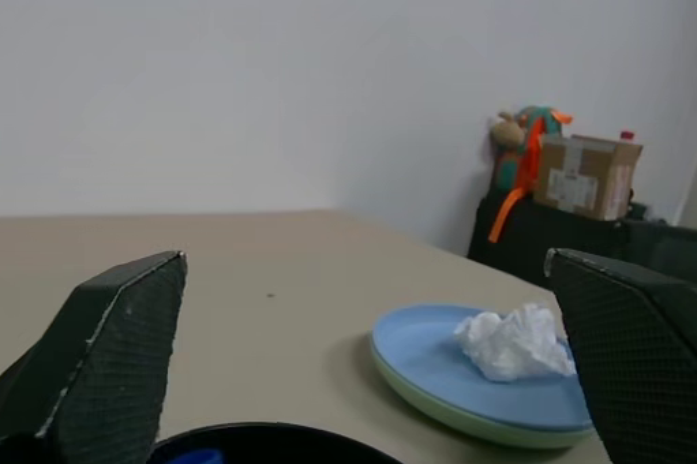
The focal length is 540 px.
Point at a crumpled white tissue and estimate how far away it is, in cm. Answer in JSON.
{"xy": [512, 341], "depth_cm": 40.1}
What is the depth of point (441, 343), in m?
0.454
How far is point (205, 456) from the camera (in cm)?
19.7
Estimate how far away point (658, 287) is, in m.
0.074
